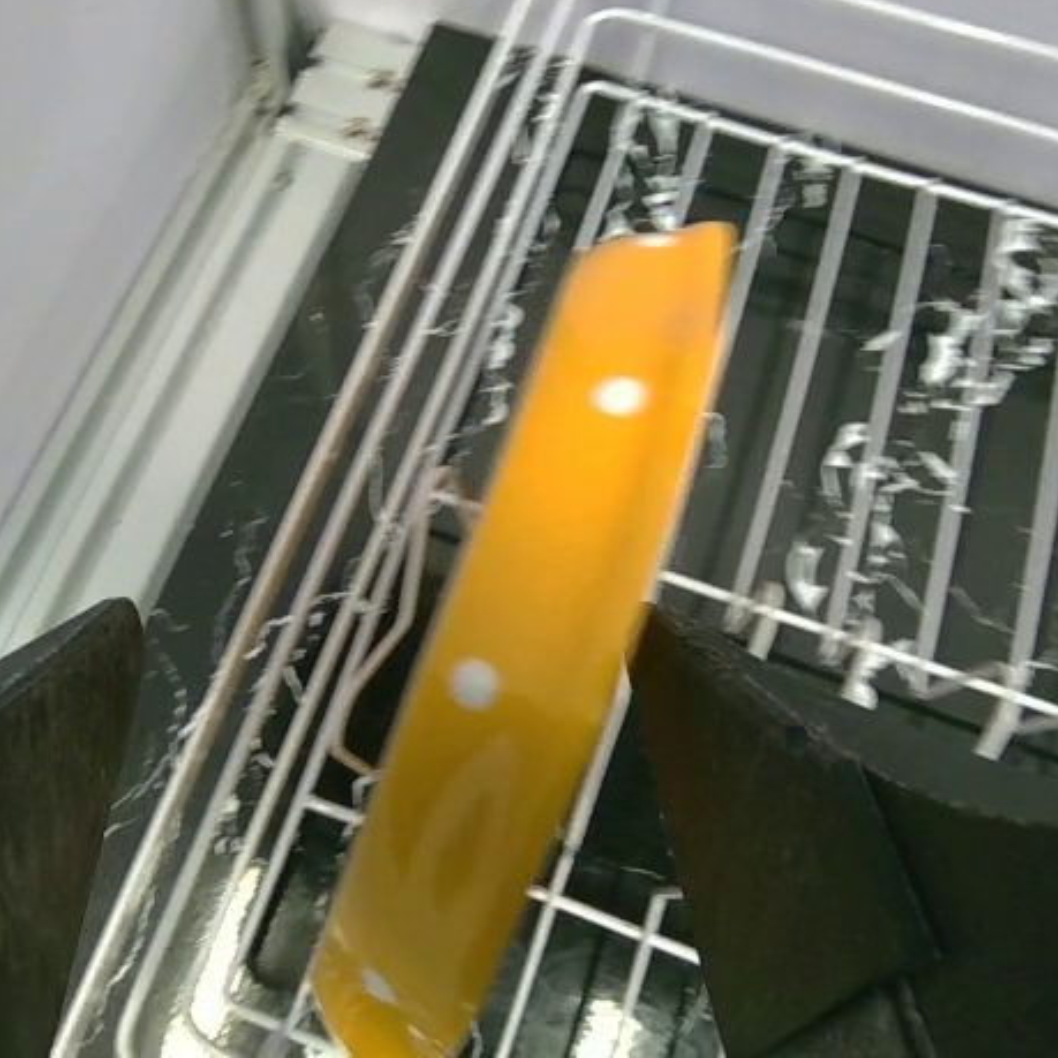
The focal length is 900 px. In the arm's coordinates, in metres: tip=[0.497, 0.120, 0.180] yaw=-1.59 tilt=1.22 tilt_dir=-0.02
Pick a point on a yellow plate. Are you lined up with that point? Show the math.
Yellow plate: at (533, 630)
Spot straight below the gripper: (396, 739)
Gap right in the picture ≈ 0.020 m
Gap up in the picture ≈ -0.007 m (measured in the arm's xy plane; from this camera angle, the point appears above the landing spot)
Picture right, in the arm's axes = (cos(yaw), sin(yaw)) = (cos(-1.59), sin(-1.59)) = (-0.019, -1.000)
Picture up, in the arm's axes = (-sin(yaw), cos(yaw)) = (1.000, -0.019)
Move = gap right × picture right + gap up × picture up = 0.020 × (-0.019, -1.000) + (-0.007) × (1.000, -0.019) = (-0.007, -0.020) m
Goal = tip + move = (0.497, 0.120) + (-0.007, -0.020) = (0.490, 0.100) m
Length of the move = √((-0.007)² + (-0.020)²) = 0.021 m
Lined up (within 0.02 m)? 0.021 ≥ 0.02, so no
